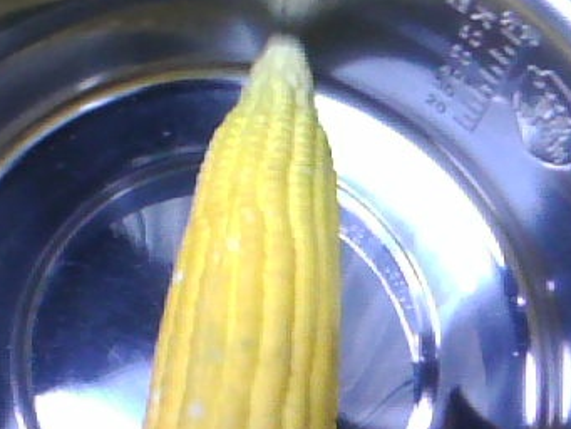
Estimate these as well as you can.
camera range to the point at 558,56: 22 cm.
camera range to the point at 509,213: 25 cm.
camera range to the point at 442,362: 26 cm.
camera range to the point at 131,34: 25 cm.
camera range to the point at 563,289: 23 cm.
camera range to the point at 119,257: 27 cm.
